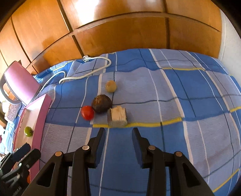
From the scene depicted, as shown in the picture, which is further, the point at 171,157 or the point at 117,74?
the point at 117,74

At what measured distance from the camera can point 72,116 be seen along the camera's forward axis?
7.77 inches

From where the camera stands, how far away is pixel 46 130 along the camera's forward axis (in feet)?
0.610

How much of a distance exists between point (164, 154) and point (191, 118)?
0.108 metres

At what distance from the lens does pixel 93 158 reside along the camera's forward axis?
65 millimetres

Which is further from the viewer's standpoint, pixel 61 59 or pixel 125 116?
pixel 61 59

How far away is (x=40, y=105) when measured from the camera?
0.716 feet

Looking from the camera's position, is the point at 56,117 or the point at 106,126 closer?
the point at 106,126

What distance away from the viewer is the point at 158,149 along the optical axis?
0.073 meters

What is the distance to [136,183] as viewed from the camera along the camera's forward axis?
0.303 ft

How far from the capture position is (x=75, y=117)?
194 millimetres

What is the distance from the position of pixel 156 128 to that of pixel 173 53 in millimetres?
293

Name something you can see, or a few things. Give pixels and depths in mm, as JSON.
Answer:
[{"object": "cut pale chunk", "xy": [118, 116], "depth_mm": 140}, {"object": "small tan fruit", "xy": [111, 86], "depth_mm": 201}, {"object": "dark round fruit", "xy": [101, 103], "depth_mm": 172}, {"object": "red tomato", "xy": [87, 112], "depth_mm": 170}]

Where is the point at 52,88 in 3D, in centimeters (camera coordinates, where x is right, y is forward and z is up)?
(-23.1, 26.3, 5.8)

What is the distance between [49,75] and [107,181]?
568 millimetres

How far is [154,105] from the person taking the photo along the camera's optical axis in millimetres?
163

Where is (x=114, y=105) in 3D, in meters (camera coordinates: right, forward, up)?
(-0.009, 0.189, -0.001)

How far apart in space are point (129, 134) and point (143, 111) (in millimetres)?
49
